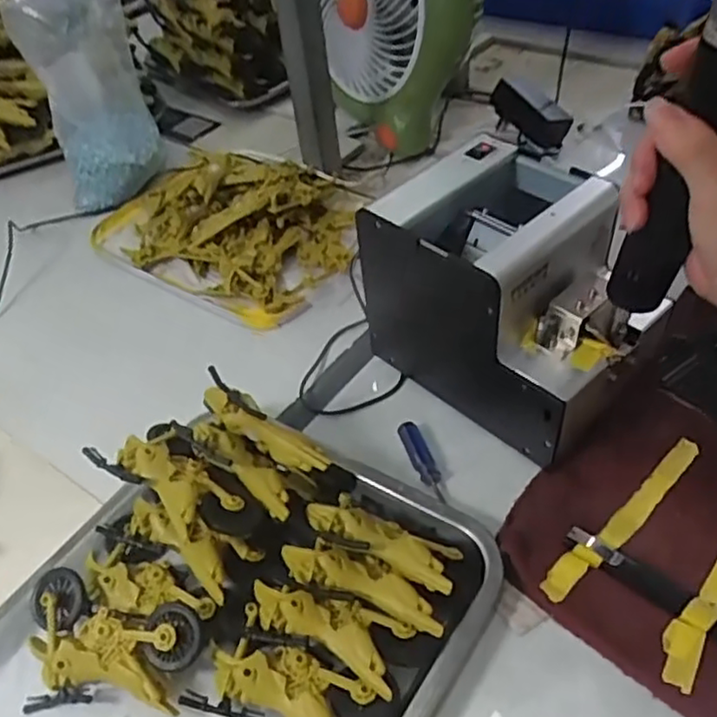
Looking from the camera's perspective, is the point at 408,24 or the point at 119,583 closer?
the point at 119,583

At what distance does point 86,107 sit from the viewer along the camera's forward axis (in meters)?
0.695

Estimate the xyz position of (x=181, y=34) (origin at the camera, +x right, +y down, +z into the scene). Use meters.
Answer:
(-0.224, -0.407, 0.900)

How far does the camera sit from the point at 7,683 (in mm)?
388

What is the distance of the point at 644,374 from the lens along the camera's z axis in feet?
1.540

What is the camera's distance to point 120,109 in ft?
2.344

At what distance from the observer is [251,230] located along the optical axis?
65.5 cm

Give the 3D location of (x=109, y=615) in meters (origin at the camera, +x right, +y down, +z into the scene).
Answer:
(-0.148, 0.153, 0.383)

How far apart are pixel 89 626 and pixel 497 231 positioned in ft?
1.175

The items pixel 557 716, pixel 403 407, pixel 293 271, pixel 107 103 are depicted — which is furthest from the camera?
pixel 107 103

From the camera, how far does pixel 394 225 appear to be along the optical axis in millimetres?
444

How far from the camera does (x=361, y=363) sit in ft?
1.841

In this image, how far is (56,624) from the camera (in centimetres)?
38.9

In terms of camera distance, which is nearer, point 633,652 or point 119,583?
point 633,652

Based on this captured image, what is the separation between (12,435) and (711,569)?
1.747 feet

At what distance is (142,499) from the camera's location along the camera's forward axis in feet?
1.469

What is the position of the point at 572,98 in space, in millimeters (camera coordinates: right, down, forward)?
(282, -338, 914)

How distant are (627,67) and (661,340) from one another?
1.886 feet

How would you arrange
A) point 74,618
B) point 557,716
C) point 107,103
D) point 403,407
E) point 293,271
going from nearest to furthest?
point 557,716
point 74,618
point 403,407
point 293,271
point 107,103

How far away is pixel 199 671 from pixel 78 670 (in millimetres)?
69

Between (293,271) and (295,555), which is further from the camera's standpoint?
(293,271)

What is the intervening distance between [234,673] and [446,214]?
32.4 cm

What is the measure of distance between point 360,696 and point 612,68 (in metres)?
0.845
